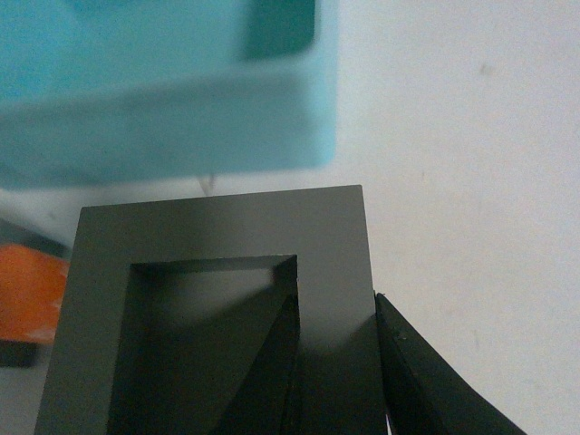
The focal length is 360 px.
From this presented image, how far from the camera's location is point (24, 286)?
0.198 m

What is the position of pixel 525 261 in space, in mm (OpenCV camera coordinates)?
(142, 24, 216)

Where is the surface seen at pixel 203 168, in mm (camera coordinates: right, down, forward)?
(-56, -35, 233)

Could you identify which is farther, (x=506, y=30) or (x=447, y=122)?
(x=506, y=30)

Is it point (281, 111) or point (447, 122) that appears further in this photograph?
point (447, 122)

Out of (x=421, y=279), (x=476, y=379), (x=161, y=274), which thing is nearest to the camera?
(x=161, y=274)

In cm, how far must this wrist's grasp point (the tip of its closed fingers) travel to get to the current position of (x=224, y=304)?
3.1

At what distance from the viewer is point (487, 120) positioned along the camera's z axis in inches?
10.35

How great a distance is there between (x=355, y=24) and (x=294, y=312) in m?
0.331

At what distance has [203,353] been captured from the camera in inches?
4.18

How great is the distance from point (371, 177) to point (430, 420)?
0.704 ft

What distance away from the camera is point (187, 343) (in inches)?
4.25

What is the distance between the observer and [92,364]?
0.100m

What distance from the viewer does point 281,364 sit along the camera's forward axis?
0.238 ft

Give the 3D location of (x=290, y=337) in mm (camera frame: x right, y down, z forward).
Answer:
(0, 26, 81)

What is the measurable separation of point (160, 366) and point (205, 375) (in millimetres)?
14

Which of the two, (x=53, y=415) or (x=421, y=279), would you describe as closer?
(x=53, y=415)

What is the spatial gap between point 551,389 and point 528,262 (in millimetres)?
70

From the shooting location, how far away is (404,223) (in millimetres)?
244

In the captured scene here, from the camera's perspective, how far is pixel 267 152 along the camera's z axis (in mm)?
214

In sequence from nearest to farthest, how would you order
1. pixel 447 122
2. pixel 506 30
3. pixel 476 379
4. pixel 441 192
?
pixel 476 379
pixel 441 192
pixel 447 122
pixel 506 30

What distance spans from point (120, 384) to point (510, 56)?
336mm

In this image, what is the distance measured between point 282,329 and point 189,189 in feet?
0.622

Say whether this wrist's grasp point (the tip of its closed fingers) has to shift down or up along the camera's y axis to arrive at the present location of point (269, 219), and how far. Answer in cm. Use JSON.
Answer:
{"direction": "up", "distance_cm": 2.3}

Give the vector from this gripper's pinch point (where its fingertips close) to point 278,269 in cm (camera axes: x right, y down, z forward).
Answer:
(-1.2, -0.8, 1.0)

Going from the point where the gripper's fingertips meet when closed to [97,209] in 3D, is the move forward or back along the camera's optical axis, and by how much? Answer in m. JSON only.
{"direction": "forward", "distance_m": 0.018}

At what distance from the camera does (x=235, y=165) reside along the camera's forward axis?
0.751 ft
